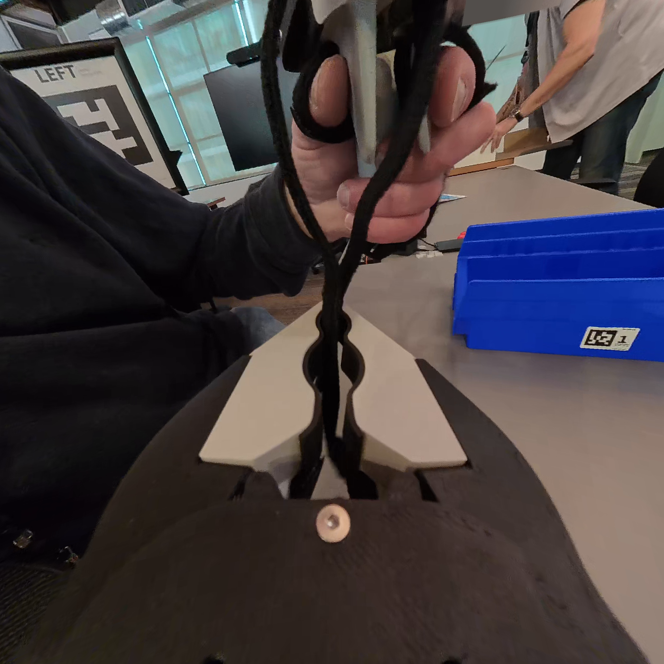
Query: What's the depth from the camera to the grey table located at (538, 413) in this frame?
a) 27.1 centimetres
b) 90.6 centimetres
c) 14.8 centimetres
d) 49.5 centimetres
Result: a) 27.1 centimetres
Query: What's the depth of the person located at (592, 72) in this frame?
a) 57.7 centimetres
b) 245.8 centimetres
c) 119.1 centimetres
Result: c) 119.1 centimetres
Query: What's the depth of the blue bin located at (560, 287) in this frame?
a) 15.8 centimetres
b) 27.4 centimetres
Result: b) 27.4 centimetres
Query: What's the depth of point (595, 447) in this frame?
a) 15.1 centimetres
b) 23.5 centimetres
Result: b) 23.5 centimetres
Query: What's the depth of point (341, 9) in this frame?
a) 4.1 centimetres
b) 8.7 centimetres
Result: b) 8.7 centimetres
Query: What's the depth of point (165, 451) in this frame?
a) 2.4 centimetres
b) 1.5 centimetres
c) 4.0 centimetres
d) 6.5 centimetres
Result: d) 6.5 centimetres
